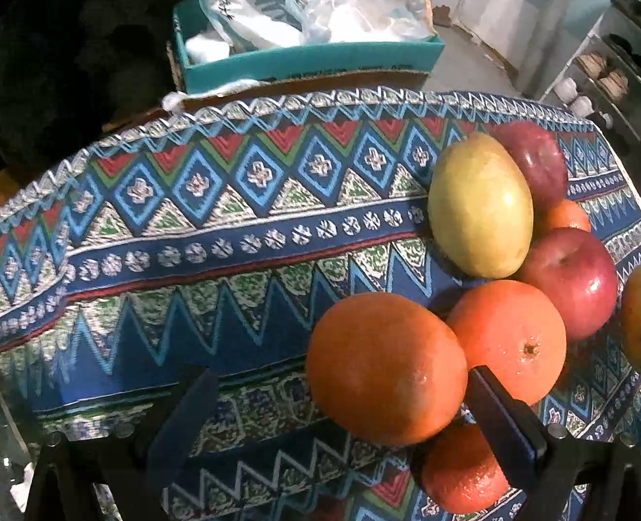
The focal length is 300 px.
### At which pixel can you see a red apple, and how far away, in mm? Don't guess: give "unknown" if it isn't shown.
(x=568, y=282), 118 mm

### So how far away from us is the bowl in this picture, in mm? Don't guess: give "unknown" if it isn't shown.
unknown

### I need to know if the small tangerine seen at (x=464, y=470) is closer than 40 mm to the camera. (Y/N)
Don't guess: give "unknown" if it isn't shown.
N

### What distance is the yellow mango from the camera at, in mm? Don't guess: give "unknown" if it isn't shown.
Around 124 mm

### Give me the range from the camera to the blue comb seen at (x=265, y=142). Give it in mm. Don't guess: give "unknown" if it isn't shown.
unknown

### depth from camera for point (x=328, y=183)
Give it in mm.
Around 171 mm

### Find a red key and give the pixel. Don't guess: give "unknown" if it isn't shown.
unknown

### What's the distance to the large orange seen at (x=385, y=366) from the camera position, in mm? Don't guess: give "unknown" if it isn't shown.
Around 83 mm

